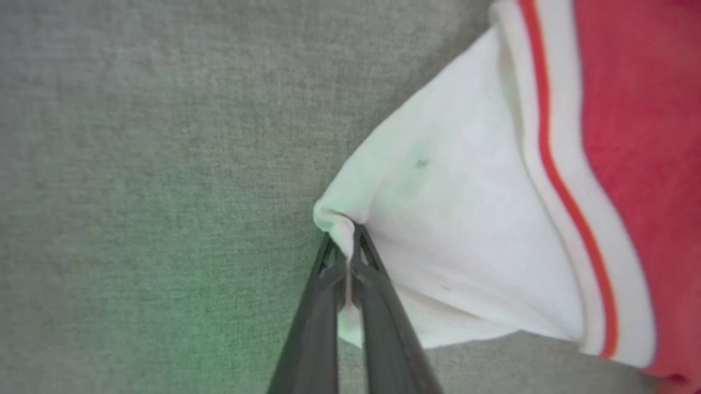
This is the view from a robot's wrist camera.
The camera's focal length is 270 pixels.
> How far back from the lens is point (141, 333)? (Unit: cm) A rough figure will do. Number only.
10
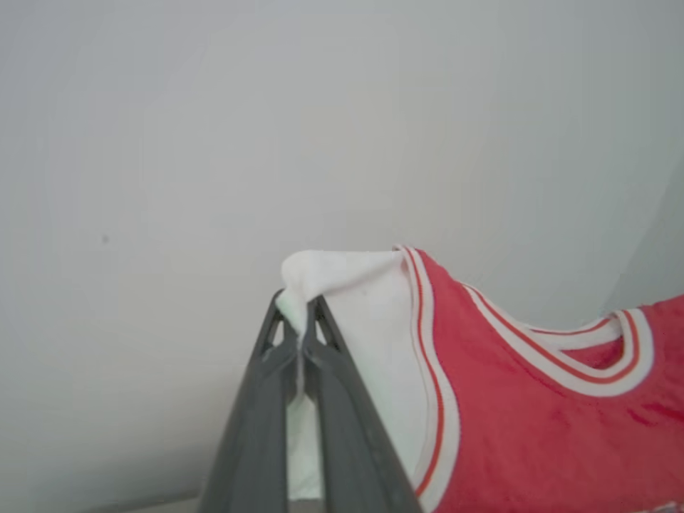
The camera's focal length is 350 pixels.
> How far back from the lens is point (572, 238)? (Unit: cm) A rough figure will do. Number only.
47
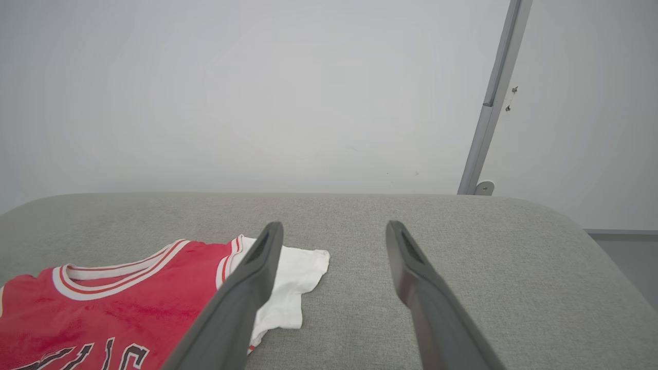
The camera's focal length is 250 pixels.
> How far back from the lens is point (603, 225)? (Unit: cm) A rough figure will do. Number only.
68
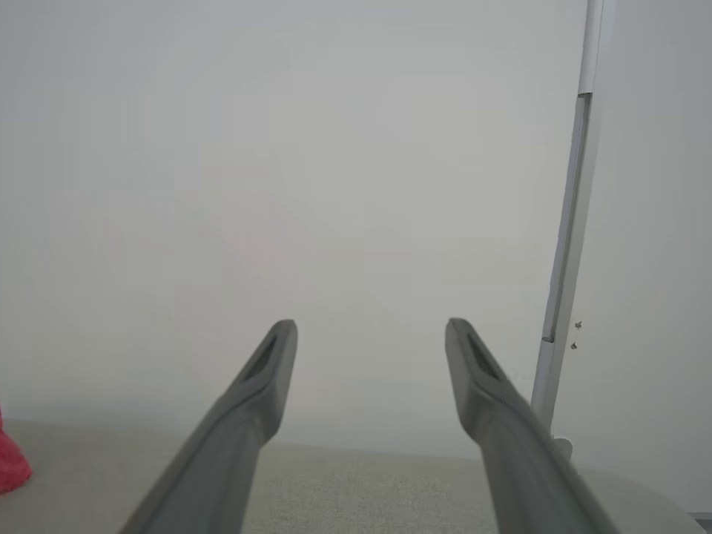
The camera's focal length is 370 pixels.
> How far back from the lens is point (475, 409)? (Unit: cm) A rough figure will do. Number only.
8
